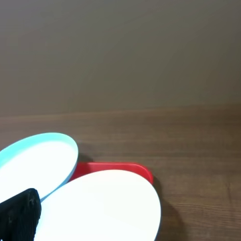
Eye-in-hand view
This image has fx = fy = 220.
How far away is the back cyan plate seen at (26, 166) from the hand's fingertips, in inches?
15.7
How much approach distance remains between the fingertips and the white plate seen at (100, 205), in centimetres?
16.0
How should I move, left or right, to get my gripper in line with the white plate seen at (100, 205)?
left
